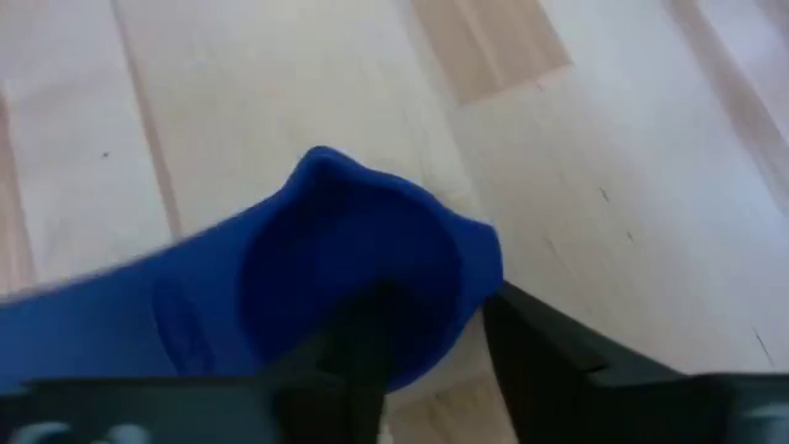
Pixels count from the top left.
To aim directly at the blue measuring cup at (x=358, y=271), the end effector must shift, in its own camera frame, up.
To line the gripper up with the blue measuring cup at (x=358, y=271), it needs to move 2.0 centimetres to the left.
